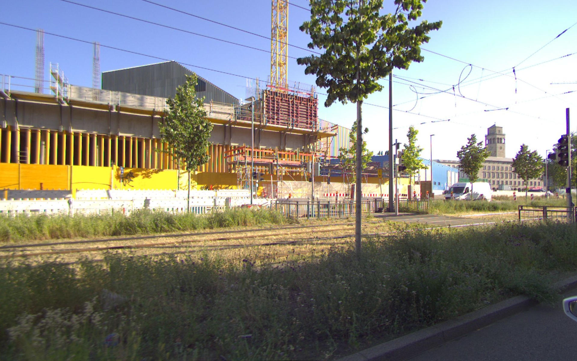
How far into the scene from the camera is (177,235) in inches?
384

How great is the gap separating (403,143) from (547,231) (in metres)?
29.8

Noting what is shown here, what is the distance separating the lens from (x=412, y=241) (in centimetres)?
497

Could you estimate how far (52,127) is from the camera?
72.3 ft

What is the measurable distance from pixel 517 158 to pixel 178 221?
34.0m

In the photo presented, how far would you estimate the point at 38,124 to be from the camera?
71.1ft

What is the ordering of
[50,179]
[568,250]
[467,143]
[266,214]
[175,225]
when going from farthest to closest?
[467,143] → [50,179] → [266,214] → [175,225] → [568,250]

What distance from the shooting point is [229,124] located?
29.0 m

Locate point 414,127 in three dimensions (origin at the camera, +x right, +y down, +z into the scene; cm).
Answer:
(1434, -617, 3424)

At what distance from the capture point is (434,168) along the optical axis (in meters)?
74.6

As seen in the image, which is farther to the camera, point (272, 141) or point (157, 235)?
point (272, 141)

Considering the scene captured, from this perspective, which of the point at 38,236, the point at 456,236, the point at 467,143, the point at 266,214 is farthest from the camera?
the point at 467,143

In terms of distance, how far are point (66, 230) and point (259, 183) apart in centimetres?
1904

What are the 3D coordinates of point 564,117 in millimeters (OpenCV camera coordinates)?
(10584, -2416, 11445)

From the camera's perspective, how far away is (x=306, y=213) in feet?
47.1

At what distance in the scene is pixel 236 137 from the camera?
2940cm

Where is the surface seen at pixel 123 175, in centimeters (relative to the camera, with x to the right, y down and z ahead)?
(-1180, -49, 2083)

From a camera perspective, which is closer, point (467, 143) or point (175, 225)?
point (175, 225)

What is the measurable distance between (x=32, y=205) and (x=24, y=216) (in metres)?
1.96

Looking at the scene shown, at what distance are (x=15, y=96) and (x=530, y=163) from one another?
45258 millimetres

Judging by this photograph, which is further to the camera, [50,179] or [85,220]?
[50,179]

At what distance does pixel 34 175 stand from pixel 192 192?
332 inches

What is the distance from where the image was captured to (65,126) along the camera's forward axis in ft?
73.7
